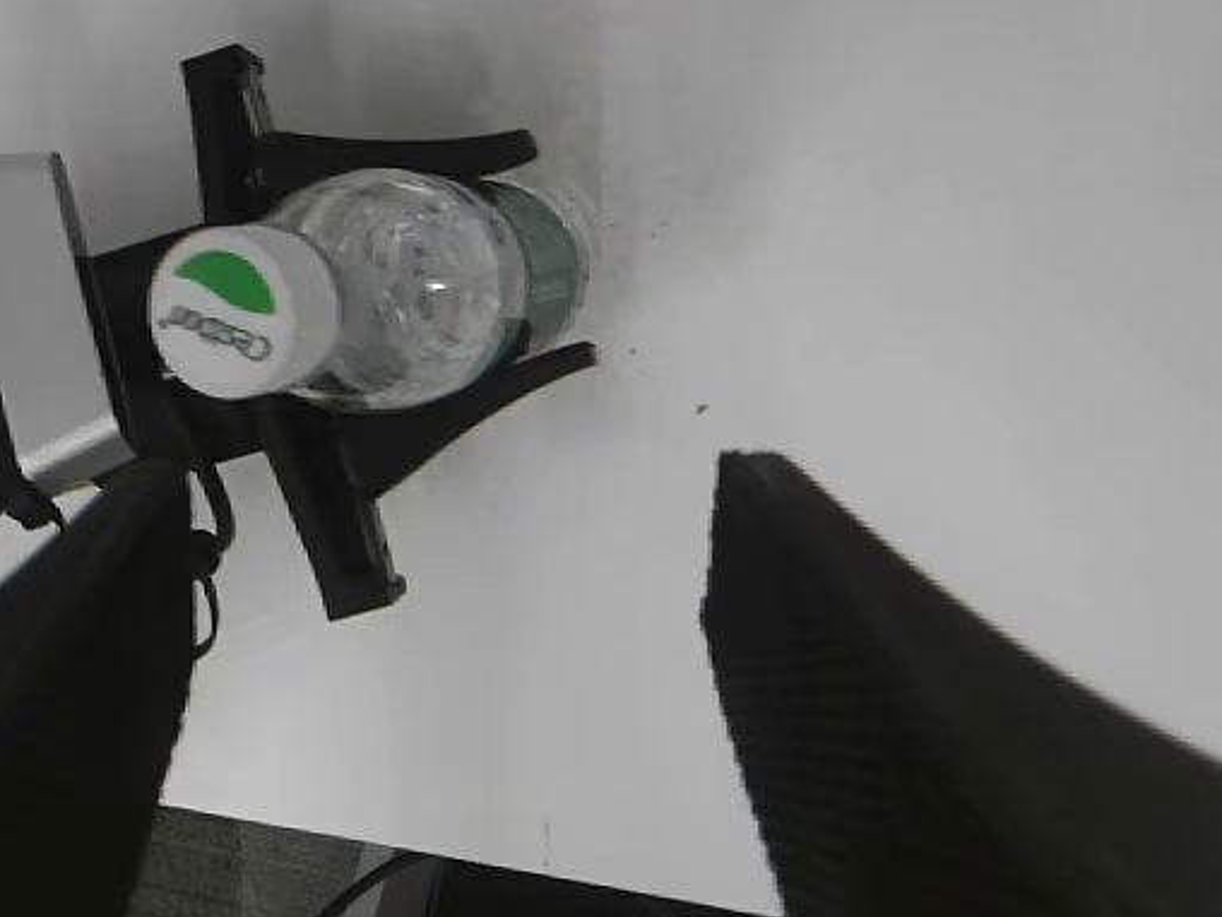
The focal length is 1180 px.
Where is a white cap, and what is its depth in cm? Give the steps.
Pixel: (244, 294)
Edge pixels: (149, 323), (338, 299)
Size in the image = √((338 - 149)² + (323 - 299)²) = 191 px
Real size ≈ 3.4 cm
Depth = focal length × real size / size in the image = 1180 × 3.4 / 191 = 21.0 cm
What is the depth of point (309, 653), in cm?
42.2
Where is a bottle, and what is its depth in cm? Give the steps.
Pixel: (388, 282)
Edge pixels: (368, 172), (368, 410)
Size in the image = 410 - 172 = 238 px
Real size ≈ 5.6 cm
Depth = focal length × real size / size in the image = 1180 × 5.6 / 238 = 27.8 cm
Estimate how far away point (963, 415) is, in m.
0.34
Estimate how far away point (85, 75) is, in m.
0.42
